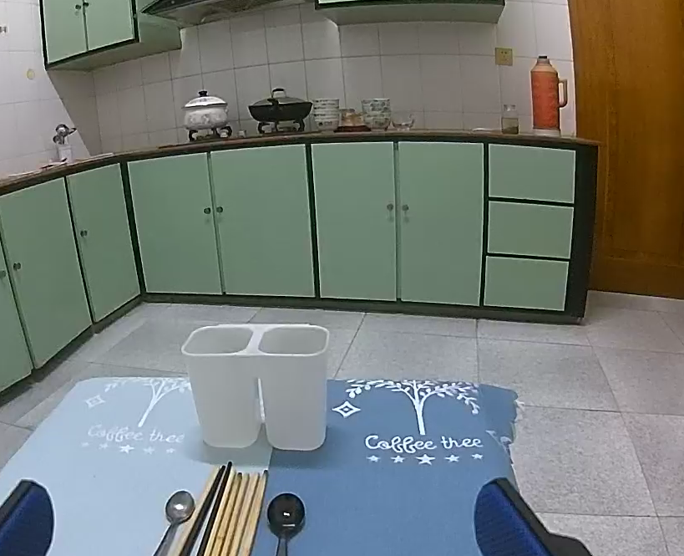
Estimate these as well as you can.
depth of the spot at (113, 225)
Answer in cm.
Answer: 227.2 centimetres
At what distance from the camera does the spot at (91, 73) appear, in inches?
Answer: 108.1 inches
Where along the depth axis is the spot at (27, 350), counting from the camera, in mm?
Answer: 1673 millimetres
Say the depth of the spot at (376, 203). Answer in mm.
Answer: 2142 millimetres
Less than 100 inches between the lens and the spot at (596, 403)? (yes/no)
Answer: yes
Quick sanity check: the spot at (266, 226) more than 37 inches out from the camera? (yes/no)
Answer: yes
